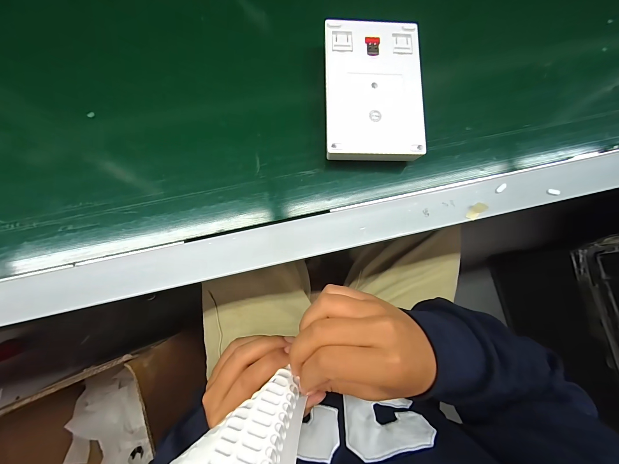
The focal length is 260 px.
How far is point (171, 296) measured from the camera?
3.846ft

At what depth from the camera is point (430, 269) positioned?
18.20 inches

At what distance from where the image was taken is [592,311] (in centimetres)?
75.3

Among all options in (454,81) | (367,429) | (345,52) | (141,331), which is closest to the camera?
(367,429)

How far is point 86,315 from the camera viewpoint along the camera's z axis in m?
0.975

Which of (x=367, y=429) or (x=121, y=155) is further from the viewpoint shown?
(x=121, y=155)

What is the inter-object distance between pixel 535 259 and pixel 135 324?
171.8 cm

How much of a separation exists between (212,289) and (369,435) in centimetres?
28.9

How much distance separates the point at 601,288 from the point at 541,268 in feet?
1.393

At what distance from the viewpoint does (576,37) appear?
0.458 metres

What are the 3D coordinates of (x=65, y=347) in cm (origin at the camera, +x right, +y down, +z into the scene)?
(-90.4, 43.0, 97.2)

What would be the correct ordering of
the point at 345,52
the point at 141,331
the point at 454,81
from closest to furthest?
the point at 345,52 → the point at 454,81 → the point at 141,331

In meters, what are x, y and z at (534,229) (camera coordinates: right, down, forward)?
(0.963, -0.013, 1.121)

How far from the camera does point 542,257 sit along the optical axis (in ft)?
3.647

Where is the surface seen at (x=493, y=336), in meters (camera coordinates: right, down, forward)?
(0.167, 0.095, 0.238)

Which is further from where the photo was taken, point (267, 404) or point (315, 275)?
point (315, 275)

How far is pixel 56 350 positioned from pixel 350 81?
1.337 metres

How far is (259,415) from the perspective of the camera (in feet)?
0.540

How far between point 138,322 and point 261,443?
1.184 m

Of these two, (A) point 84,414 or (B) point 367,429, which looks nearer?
(B) point 367,429

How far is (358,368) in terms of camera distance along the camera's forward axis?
0.154 m

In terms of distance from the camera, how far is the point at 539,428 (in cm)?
21.0

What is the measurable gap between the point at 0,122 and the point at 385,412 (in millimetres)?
1097
